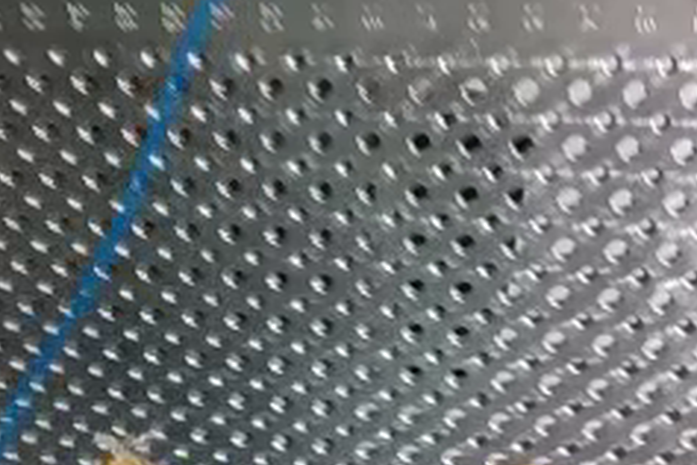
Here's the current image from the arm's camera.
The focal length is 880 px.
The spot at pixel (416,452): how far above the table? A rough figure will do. 0.00m
